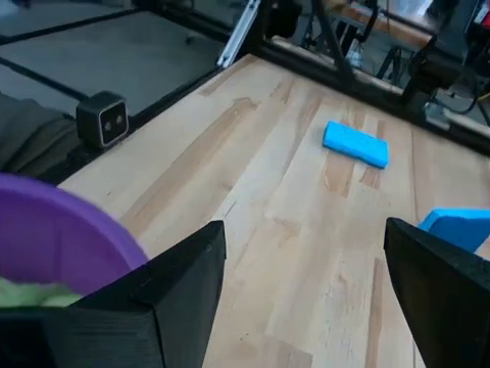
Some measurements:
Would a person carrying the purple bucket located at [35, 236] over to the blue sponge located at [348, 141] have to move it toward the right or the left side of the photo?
Right
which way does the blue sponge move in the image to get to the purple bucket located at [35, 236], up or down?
Down
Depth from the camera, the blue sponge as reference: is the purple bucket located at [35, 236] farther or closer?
Closer
